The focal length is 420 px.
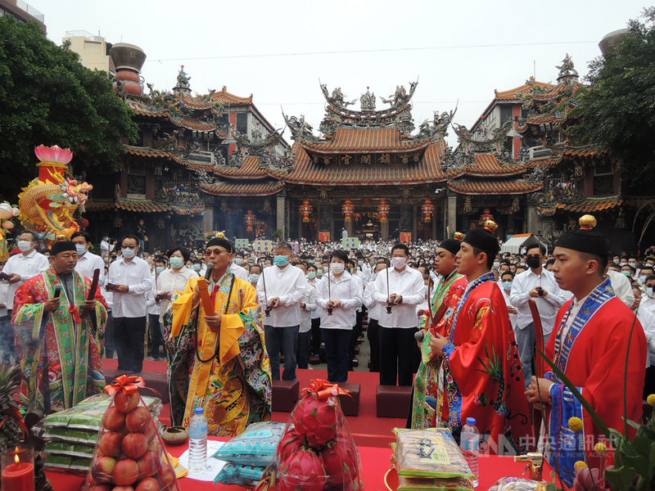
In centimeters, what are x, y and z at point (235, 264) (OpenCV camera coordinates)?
(-195, 41, 879)

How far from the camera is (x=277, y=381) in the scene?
15.8 ft

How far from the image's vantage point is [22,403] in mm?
3129

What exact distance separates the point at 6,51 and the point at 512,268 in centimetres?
1666

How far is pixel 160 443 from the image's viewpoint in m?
1.50

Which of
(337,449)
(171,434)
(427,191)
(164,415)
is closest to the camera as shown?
(337,449)

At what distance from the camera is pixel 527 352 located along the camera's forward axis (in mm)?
5523

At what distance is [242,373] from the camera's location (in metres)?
3.26

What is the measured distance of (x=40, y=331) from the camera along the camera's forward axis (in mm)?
3328

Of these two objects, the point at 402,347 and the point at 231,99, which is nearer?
the point at 402,347

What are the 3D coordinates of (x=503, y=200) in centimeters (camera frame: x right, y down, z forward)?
(940, -243, 2223)

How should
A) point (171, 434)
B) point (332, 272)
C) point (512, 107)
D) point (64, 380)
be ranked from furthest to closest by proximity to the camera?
point (512, 107)
point (332, 272)
point (64, 380)
point (171, 434)

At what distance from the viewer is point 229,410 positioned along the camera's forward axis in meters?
3.20

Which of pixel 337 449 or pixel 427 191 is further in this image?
pixel 427 191

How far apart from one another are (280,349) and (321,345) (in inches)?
100

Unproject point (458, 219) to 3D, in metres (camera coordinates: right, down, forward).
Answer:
(7.29, -1.43, 23.05)

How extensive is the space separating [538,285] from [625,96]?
943 cm

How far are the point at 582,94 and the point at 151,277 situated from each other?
15863 millimetres

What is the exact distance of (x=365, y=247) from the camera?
19266mm

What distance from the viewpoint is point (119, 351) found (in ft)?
19.1

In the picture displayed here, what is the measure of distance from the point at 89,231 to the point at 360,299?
17.5 m

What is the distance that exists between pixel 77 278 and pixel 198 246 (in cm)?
1796

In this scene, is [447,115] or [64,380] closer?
[64,380]
